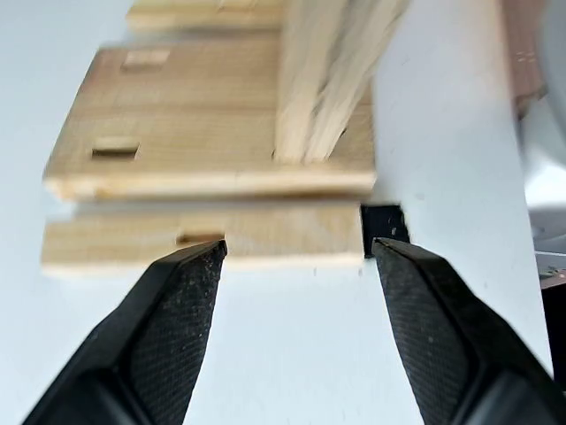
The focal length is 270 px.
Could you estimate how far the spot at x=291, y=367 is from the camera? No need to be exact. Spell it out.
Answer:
sixteen centimetres
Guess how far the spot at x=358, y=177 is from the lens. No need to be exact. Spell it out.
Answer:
eighteen centimetres
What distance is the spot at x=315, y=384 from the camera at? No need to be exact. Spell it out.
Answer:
fifteen centimetres
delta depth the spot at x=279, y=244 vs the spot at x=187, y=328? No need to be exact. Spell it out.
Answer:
ten centimetres
